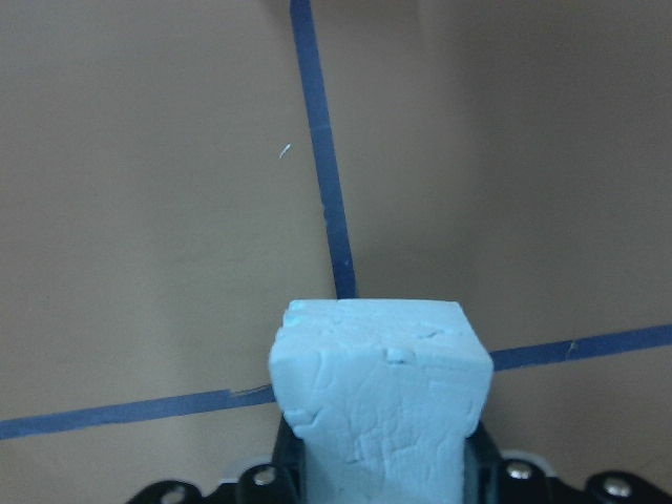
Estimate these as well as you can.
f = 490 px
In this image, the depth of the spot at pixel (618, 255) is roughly 8.8 inches.
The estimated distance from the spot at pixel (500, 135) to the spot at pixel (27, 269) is 9.2 inches.
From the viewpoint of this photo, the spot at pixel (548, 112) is 8.6 inches away.
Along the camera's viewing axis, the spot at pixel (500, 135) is 8.7 inches out.
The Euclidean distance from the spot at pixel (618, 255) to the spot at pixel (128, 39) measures 9.7 inches.
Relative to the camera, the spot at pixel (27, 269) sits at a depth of 9.3 inches.
